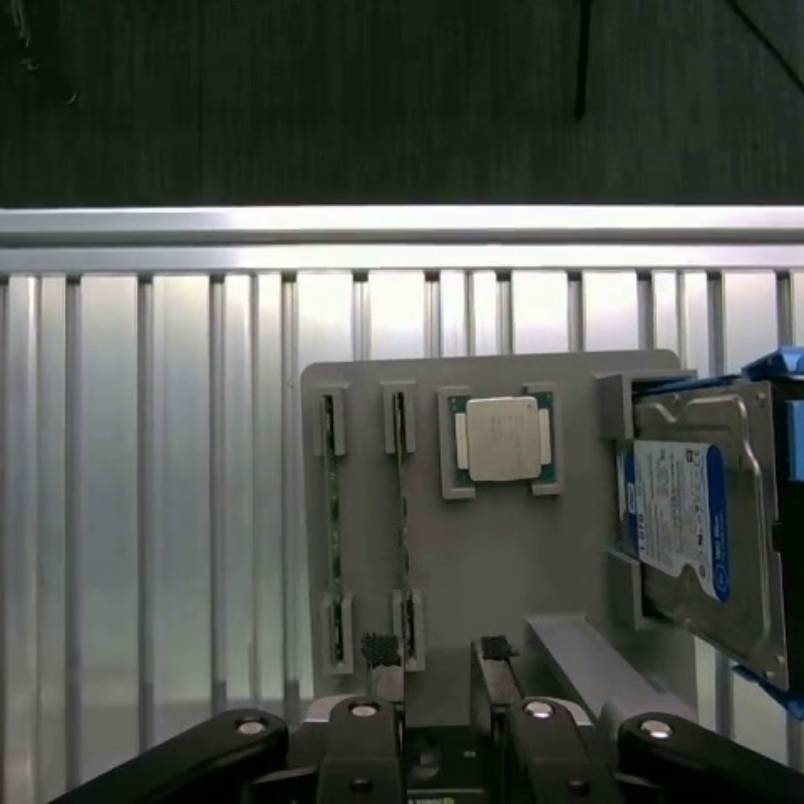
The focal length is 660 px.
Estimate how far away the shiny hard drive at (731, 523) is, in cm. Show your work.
Actual size ≈ 10.1 cm
Edges: (724, 383), (739, 662)
Apparent size = √((739 − 724)² + (662 − 383)²) = 279 px
Distance = focal length × actual size ÷ apparent size = 660 × 10.1 ÷ 279 = 23.9 cm
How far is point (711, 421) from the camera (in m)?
0.248
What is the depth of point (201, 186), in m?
1.191
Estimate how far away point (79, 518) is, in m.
0.358
